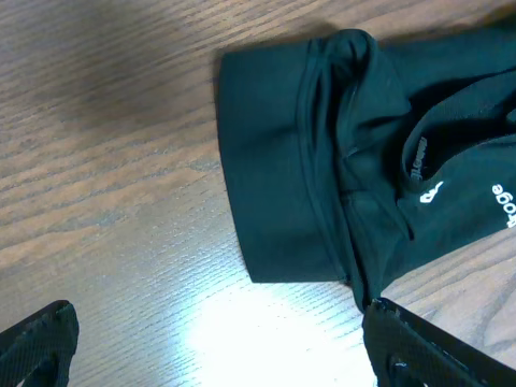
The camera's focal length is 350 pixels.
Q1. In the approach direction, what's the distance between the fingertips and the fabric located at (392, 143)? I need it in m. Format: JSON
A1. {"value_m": 0.172}

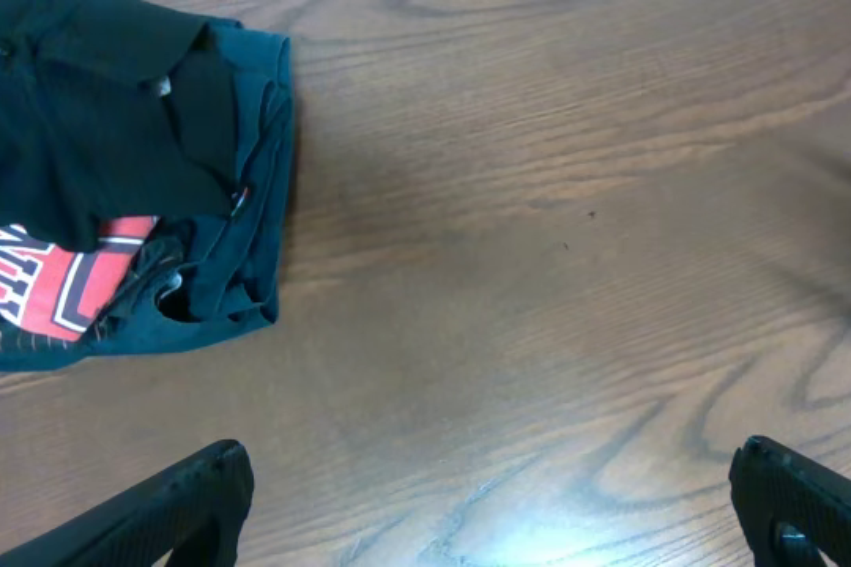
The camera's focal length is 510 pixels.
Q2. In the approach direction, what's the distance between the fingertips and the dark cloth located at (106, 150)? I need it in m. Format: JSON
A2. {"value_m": 0.226}

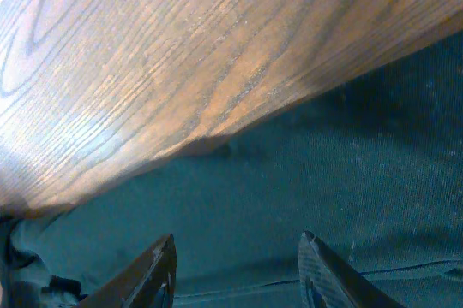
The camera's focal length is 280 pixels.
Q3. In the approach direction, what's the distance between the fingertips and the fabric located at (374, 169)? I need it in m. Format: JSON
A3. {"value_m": 0.077}

